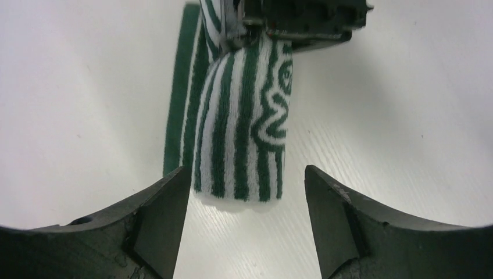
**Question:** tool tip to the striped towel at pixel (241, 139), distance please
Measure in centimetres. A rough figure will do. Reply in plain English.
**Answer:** I estimate 6 centimeters.

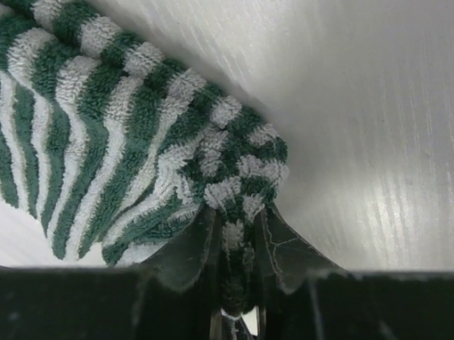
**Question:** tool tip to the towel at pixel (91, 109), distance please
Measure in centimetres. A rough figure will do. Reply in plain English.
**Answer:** I estimate 6 centimeters.

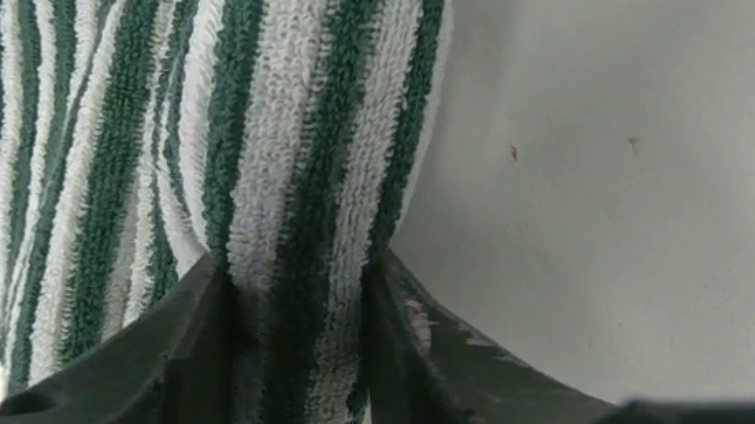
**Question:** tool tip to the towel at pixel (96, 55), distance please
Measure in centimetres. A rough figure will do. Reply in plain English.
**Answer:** I estimate 7 centimeters.

